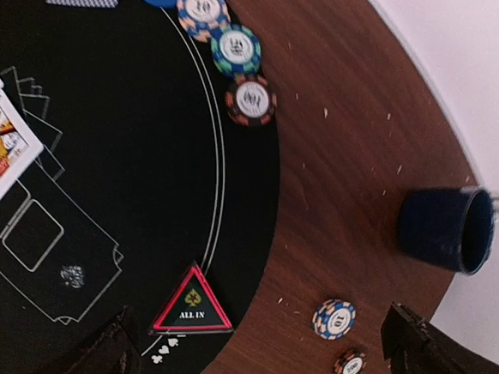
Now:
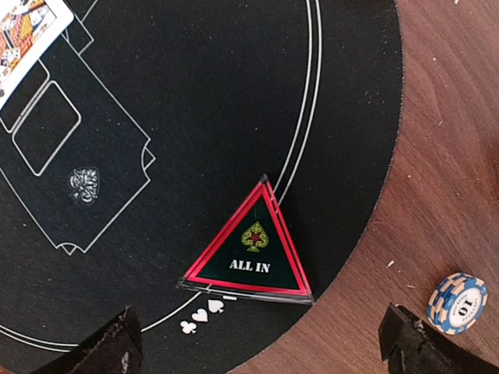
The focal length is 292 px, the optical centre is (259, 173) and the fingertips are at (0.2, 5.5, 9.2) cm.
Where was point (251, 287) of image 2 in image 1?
[194, 327]
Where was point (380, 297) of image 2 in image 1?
[276, 322]
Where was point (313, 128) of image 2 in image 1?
[221, 228]
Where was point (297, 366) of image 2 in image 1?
[232, 373]
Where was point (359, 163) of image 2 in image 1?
[252, 245]
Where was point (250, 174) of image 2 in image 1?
[185, 260]
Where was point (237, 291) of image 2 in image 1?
[185, 331]
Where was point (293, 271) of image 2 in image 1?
[218, 314]
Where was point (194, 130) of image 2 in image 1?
[146, 236]
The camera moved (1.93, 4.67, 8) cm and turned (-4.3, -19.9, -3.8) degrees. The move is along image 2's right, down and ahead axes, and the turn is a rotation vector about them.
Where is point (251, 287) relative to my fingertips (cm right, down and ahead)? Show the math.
Match in image 1: (194, 327)
Lens distortion: too large to triangulate
Depth by eye ≈ 13.5 cm
Right of the camera ≈ -0.4 cm
Down from the camera ≈ 5.6 cm
Offset = (right, down, depth) - fingertips = (-0.4, 5.6, 13.5) - (0.2, 5.5, 9.2) = (-0.6, 0.1, 4.3) cm
Between the fingers? no
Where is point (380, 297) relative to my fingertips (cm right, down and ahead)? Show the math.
Match in image 1: (276, 322)
Lens distortion: too large to triangulate
Depth by eye ≈ 14.7 cm
Right of the camera ≈ 6.9 cm
Down from the camera ≈ 7.1 cm
Offset = (right, down, depth) - fingertips = (6.9, 7.1, 14.7) - (0.2, 5.5, 9.2) = (6.7, 1.6, 5.5) cm
Between the fingers? no
